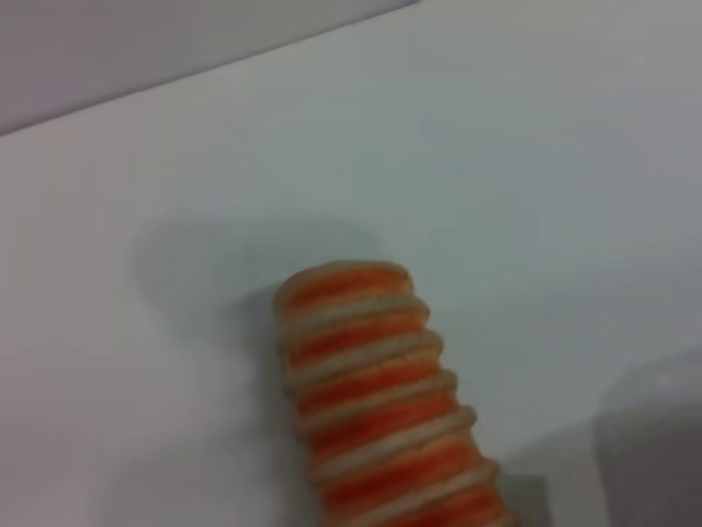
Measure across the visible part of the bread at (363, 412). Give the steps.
Real span: about 5.9 cm
Endpoints: (298, 434), (456, 382)
Apparent span = sqrt((456 - 298)^2 + (434 - 382)^2) = 166 px
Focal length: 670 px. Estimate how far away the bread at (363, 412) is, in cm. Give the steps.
Distance = focal length * real span / apparent span = 670 * 5.9 / 166 = 23.8 cm
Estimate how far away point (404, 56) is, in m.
0.324
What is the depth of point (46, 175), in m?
0.291
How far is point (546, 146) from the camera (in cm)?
31.1
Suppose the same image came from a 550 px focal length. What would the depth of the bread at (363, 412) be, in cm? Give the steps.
Distance = focal length * real span / apparent span = 550 * 5.9 / 166 = 19.5 cm
